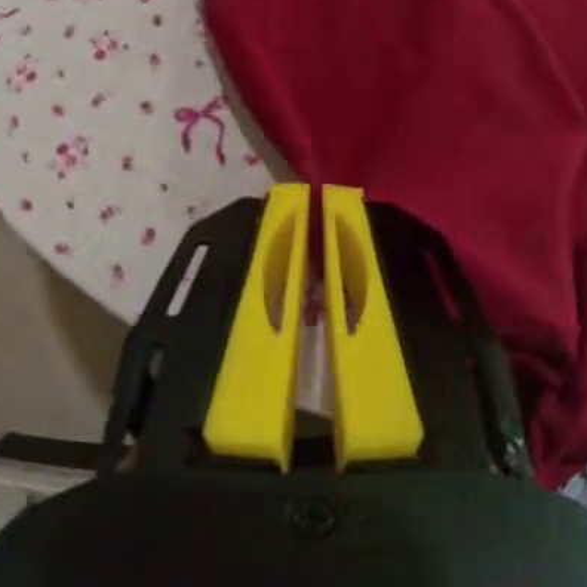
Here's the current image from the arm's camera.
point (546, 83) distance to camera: 195 mm
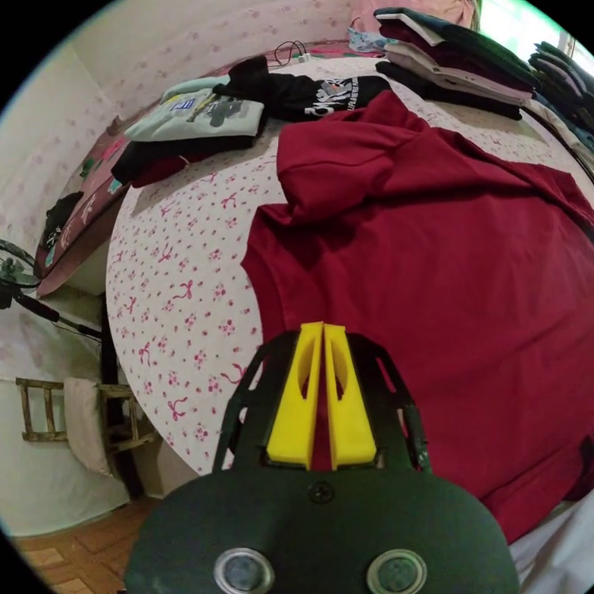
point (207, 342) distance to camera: 238 mm
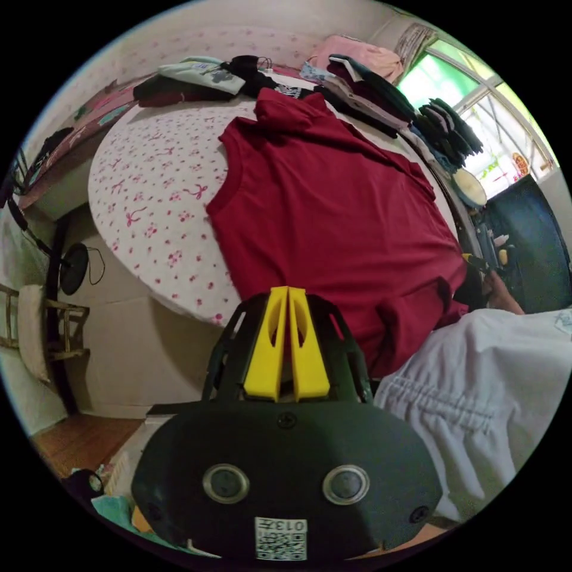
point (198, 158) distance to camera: 207 mm
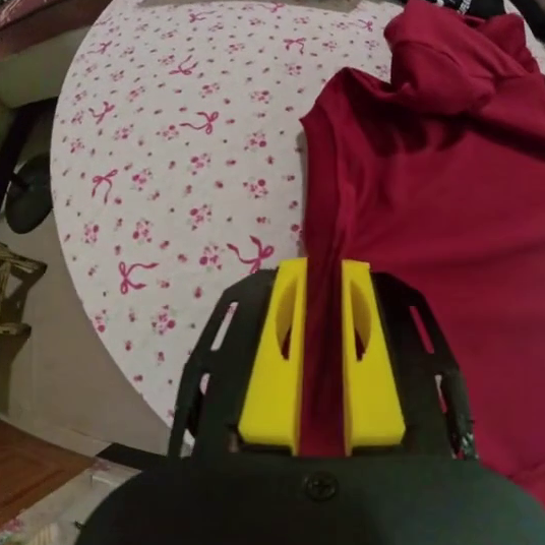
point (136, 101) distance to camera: 251 mm
